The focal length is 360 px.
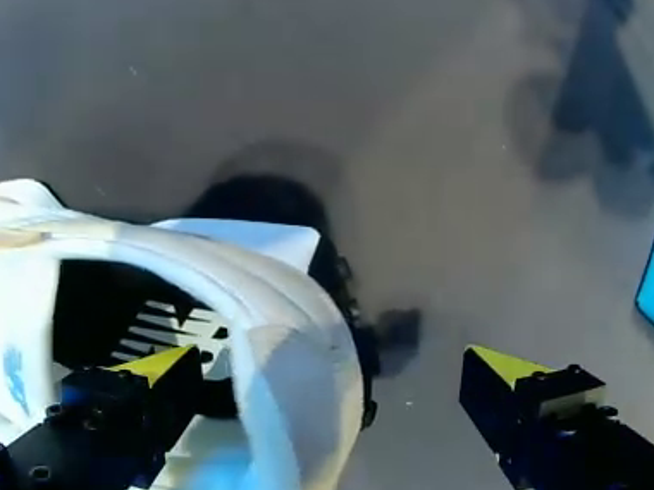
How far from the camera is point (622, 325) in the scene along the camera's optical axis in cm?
19.9

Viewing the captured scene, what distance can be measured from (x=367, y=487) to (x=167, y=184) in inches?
8.00

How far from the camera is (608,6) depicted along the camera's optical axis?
0.606 ft

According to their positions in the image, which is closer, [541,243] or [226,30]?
[226,30]

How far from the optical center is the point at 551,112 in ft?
0.594

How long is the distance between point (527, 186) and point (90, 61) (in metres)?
0.256

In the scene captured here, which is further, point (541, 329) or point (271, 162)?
point (541, 329)

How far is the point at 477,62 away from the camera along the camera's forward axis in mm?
174

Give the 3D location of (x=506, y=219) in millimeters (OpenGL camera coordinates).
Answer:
(98, 13, -181)

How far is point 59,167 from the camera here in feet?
0.498

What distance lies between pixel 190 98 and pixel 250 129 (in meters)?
0.035

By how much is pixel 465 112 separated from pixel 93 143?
0.197 m

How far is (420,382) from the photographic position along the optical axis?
0.181 m

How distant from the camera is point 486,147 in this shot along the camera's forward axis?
0.580 feet

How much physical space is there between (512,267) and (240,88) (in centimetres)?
17.2

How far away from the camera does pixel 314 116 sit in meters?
0.166

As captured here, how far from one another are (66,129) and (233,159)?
0.326 feet

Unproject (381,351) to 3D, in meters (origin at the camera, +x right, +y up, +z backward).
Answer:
(0.027, -0.054, -0.177)

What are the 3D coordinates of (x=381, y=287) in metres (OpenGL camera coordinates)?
(0.026, -0.021, -0.175)

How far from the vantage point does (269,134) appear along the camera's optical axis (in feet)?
0.539
